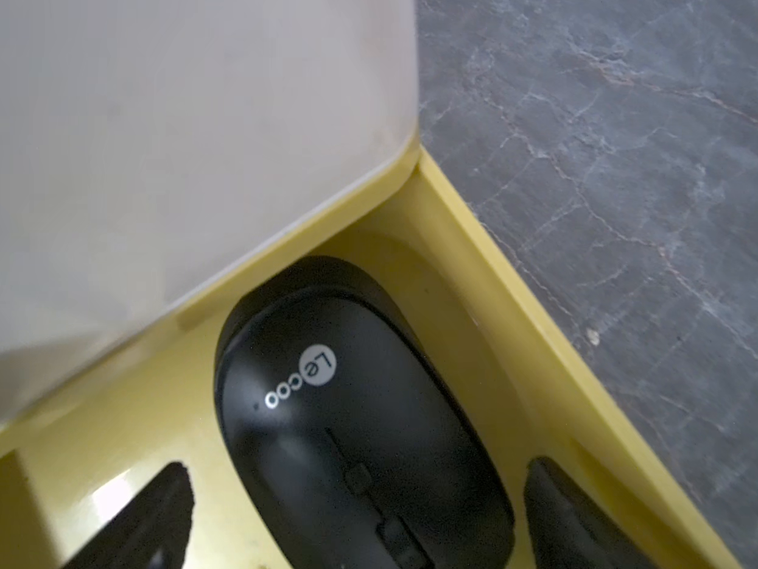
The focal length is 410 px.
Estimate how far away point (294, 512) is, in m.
0.10
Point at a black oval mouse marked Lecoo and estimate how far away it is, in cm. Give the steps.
Position in the image: (355, 448)
Endpoints: (261, 516), (451, 396)
Size in the image = √((451 − 261)² + (516 − 396)²) = 225 px
True size ≈ 5.4 cm
Depth = focal length × true size / size in the image = 410 × 5.4 / 225 = 9.8 cm
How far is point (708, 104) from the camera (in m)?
0.14
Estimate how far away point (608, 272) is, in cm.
13.3
